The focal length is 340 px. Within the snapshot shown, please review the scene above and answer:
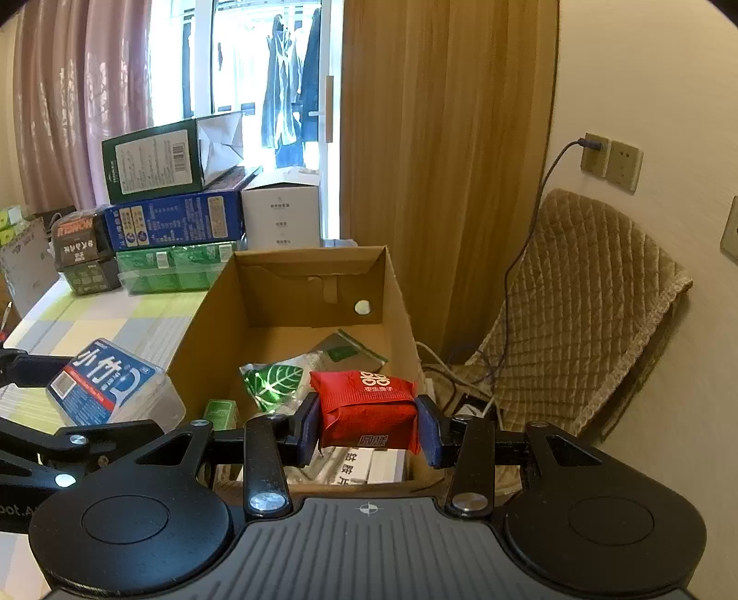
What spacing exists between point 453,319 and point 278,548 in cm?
94.7

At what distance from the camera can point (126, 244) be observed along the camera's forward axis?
514 mm

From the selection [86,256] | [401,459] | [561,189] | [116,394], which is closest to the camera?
[116,394]

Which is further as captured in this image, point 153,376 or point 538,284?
point 538,284

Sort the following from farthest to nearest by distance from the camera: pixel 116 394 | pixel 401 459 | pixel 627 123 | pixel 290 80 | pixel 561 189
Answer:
pixel 290 80 → pixel 561 189 → pixel 627 123 → pixel 401 459 → pixel 116 394

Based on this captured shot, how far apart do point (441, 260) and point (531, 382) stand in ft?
1.208

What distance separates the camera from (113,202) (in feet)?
1.530

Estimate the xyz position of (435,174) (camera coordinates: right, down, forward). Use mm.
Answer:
(146, -319, 706)

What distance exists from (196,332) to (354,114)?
1.764 feet

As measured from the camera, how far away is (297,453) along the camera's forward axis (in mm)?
91

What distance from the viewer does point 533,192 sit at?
755mm

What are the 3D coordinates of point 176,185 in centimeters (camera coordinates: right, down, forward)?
(-31.5, -21.8, 47.0)

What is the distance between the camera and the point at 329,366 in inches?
14.65

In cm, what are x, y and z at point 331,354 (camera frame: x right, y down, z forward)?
(-4.2, 3.9, 38.4)

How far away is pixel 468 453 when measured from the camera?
0.247ft

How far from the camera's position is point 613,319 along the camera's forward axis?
0.472 meters

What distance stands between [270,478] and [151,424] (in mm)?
93

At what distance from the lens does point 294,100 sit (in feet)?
5.721

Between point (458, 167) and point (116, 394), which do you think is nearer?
point (116, 394)

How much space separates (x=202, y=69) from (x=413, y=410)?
1805 millimetres

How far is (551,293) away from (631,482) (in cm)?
68.7

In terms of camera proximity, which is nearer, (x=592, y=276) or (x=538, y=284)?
(x=592, y=276)

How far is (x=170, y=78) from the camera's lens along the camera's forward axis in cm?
113.3
